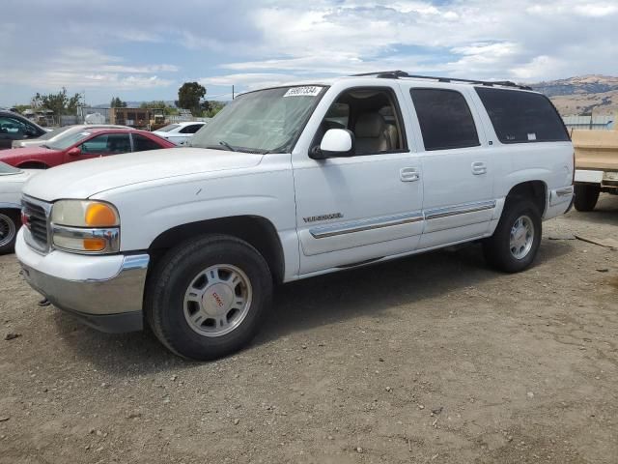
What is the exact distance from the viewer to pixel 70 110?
5547 cm

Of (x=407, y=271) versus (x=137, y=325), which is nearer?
(x=137, y=325)

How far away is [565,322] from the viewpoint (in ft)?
14.5

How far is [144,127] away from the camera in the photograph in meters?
45.6

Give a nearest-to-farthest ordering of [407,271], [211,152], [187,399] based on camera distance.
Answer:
[187,399], [211,152], [407,271]

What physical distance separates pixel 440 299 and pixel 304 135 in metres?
2.01

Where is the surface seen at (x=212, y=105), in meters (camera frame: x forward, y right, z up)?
(53.72, -9.28, 12.17)

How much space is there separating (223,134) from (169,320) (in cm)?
172

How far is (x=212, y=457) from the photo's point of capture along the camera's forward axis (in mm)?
2693

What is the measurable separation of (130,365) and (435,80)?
350 cm

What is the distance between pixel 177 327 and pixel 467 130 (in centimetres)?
318

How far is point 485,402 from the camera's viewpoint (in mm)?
3172

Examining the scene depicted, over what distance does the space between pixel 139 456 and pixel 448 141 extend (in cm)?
350

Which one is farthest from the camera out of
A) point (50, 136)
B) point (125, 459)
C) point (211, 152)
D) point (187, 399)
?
point (50, 136)

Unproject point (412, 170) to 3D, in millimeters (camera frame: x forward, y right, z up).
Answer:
(4469, 834, 493)

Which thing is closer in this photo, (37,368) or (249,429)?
(249,429)

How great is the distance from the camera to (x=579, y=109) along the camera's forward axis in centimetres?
3278

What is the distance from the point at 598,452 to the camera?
2.73 metres

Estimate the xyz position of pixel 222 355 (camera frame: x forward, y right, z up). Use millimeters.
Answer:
(3672, -571, -813)

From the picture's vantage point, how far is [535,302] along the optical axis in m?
4.88

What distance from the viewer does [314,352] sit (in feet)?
12.5

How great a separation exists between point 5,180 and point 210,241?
4.21 metres

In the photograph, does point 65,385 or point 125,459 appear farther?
point 65,385
